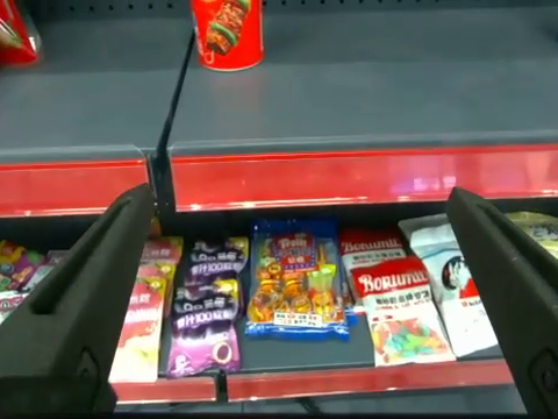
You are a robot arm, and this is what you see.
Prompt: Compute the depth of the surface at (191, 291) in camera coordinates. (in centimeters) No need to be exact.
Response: Around 63 cm

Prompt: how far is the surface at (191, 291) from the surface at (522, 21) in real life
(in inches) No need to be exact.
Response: Around 23 in

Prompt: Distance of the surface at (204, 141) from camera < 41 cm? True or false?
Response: True

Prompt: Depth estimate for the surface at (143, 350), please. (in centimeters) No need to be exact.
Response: Around 56 cm

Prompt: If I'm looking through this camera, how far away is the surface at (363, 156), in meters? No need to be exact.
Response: Around 0.27 m

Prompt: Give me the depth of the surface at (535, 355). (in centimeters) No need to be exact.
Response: Around 8 cm

